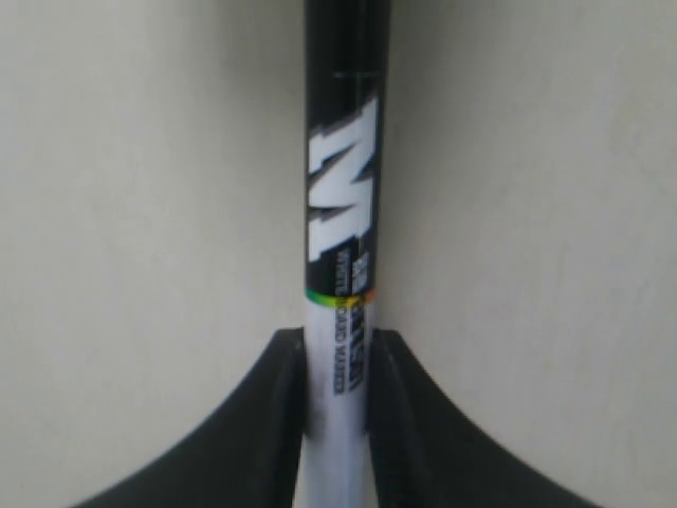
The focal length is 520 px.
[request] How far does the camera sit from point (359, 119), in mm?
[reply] roughly 84 millimetres
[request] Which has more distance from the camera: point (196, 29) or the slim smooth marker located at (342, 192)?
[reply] point (196, 29)
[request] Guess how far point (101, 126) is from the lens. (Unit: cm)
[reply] roughly 14.3 centimetres
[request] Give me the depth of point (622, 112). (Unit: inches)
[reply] roughly 3.8 inches
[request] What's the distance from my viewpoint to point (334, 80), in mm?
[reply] roughly 82 millimetres
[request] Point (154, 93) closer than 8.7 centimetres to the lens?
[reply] no
